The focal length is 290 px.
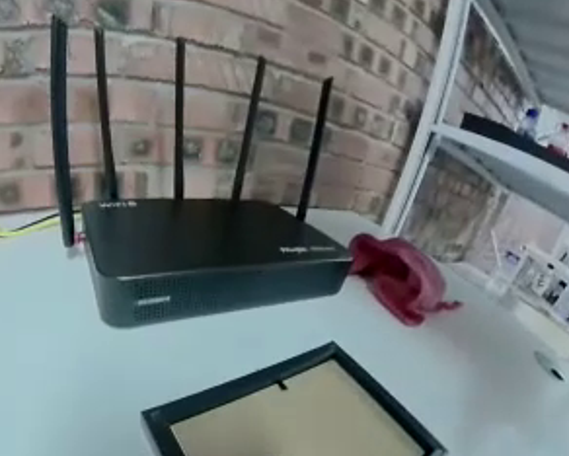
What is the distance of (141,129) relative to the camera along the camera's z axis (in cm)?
40.7

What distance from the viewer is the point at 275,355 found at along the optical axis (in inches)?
8.15

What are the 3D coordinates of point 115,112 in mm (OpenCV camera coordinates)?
(-218, -175, 375)

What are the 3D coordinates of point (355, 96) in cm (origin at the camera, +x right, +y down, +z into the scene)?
(15.1, -27.3, 64.3)

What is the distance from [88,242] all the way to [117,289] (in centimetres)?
6.5

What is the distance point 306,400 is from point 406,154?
0.79 metres

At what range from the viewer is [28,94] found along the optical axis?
0.958 feet

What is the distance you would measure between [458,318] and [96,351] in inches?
17.03

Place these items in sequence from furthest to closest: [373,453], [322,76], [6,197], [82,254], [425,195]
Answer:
1. [425,195]
2. [322,76]
3. [6,197]
4. [82,254]
5. [373,453]

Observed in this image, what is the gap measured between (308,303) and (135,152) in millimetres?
328

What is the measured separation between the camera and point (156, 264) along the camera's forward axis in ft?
0.64

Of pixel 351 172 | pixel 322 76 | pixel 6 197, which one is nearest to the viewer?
pixel 6 197

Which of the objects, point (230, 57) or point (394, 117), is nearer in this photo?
point (230, 57)

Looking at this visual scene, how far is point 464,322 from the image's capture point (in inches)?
14.94

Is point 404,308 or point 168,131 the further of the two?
point 168,131

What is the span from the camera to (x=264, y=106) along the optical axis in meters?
0.52

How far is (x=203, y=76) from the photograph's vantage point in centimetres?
44.0

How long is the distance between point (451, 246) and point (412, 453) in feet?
4.50

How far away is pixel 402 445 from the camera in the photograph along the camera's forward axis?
0.15 metres

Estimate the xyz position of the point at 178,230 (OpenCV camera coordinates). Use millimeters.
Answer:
(-95, 0, 261)

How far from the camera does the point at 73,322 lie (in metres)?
0.17

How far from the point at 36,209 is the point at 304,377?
0.42 meters

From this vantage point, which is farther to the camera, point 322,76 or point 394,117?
point 394,117
